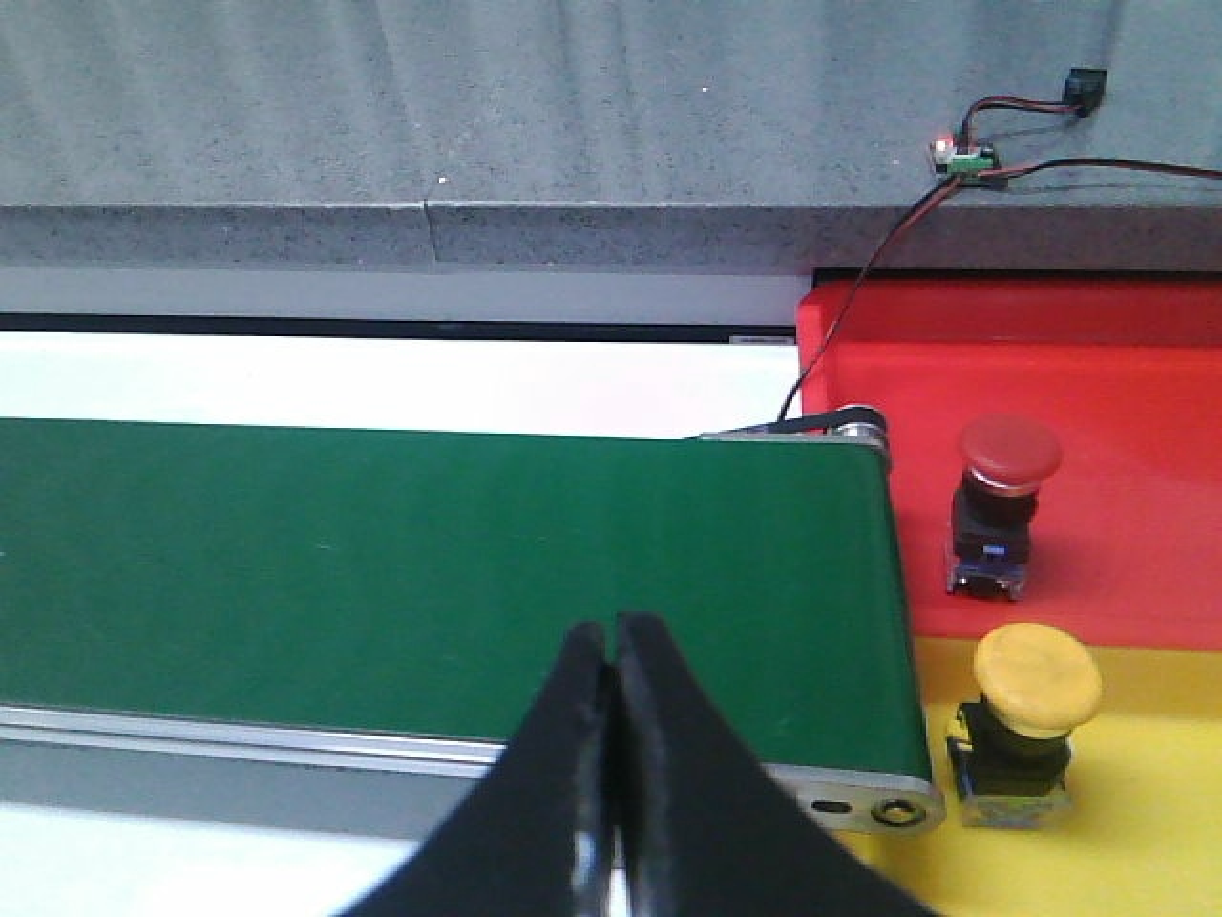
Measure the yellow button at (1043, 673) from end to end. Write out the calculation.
Physical span ~ 3.7 cm
Edge pixels: (989, 705), (1085, 649)
Apparent span = sqrt((1085 - 989)**2 + (705 - 649)**2) = 111 px
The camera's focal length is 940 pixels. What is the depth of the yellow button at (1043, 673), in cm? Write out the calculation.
Distance = focal length * physical span / apparent span = 940 * 3.7 / 111 = 31.3 cm
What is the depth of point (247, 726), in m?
0.313
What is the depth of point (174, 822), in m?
0.363
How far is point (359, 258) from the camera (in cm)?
55.9
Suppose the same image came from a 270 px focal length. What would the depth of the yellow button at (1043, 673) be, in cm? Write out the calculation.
Distance = focal length * physical span / apparent span = 270 * 3.7 / 111 = 9.0 cm
